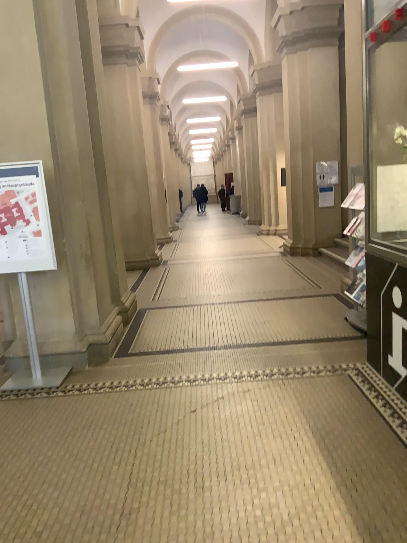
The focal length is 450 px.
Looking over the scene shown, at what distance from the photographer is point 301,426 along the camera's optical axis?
110 inches

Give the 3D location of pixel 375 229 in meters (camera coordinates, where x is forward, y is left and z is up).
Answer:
(3.52, -1.35, 0.29)

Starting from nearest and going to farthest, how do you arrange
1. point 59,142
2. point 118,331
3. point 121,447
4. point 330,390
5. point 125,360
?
point 121,447 → point 330,390 → point 59,142 → point 125,360 → point 118,331

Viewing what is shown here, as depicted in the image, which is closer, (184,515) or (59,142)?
(184,515)

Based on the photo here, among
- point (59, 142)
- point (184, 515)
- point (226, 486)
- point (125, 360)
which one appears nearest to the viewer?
point (184, 515)

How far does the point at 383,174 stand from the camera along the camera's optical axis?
3.56m

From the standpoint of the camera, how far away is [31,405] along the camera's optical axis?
339 cm

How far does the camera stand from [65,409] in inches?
129

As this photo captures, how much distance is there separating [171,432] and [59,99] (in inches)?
114

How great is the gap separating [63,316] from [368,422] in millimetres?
2685

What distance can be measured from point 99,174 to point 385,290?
2.78 meters

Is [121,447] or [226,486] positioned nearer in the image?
[226,486]

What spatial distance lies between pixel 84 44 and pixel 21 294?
94.8 inches

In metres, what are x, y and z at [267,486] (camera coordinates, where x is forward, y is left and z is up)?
(2.27, -0.33, -1.11)

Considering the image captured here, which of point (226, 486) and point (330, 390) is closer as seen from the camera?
point (226, 486)

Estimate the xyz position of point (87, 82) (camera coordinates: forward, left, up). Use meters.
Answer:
(4.22, 1.08, 1.71)

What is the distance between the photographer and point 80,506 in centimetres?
222

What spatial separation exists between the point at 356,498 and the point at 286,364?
1.68m

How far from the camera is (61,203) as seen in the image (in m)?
3.94

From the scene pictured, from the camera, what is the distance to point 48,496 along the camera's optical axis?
231 cm

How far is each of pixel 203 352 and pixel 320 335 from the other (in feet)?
3.80

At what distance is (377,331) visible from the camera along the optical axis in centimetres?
345

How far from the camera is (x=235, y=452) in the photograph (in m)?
2.59
